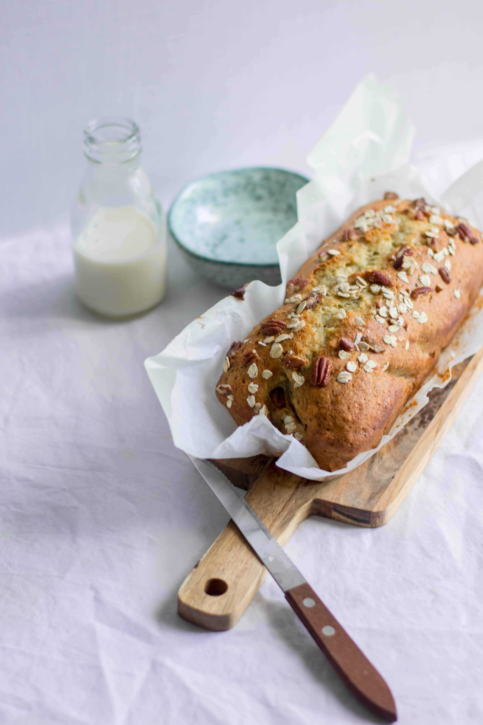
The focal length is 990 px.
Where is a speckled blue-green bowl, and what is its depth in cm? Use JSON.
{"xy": [236, 223], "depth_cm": 76.2}
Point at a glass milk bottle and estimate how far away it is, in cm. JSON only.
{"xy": [117, 225], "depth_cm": 69.6}
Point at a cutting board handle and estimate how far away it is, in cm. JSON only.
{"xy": [237, 558], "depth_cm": 53.3}
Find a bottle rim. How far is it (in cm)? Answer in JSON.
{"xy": [111, 140], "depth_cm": 66.6}
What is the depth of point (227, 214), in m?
0.769
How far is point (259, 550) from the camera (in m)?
0.533
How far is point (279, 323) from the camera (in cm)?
57.4
